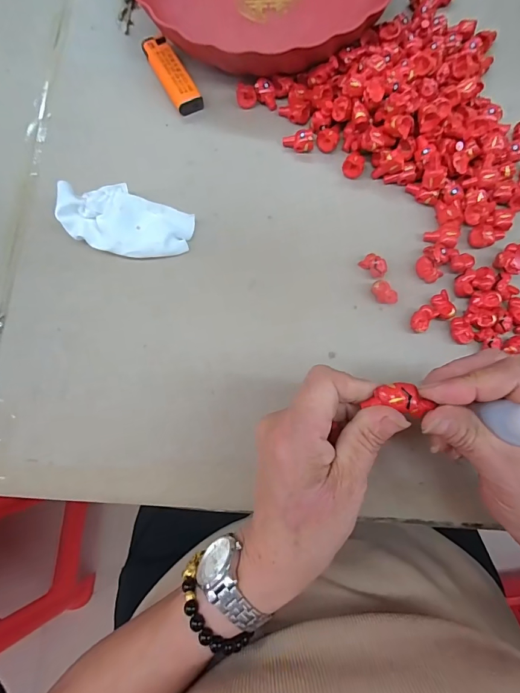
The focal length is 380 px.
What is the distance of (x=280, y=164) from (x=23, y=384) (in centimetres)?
26.8

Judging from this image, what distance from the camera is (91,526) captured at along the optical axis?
34.46 inches

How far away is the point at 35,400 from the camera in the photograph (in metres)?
0.281

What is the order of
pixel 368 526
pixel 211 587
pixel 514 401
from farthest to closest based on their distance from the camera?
pixel 368 526, pixel 211 587, pixel 514 401

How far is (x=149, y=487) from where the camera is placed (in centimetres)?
27.4

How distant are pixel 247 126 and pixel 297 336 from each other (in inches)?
7.49

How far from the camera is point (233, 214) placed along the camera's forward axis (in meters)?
0.308

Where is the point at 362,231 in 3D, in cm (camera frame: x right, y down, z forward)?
(8.4, -9.4, 30.7)

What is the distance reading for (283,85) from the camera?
326mm

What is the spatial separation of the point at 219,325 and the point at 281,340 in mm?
49

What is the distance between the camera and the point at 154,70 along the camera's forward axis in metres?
0.333

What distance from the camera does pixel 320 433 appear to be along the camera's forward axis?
198 mm

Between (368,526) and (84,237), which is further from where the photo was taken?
(368,526)

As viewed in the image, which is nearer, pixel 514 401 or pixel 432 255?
pixel 514 401

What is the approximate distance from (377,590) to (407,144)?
0.338 m

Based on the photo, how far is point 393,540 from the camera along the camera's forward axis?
318 mm

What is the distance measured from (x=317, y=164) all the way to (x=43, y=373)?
276mm

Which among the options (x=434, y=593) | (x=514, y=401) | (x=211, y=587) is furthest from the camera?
(x=434, y=593)

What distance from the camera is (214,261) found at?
0.986 ft

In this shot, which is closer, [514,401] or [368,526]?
[514,401]

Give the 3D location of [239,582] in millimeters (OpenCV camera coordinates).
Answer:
(-11, 131, 210)

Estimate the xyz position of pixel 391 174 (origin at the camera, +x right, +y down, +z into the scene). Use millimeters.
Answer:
(107, -140, 308)

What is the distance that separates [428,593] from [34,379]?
0.332 m
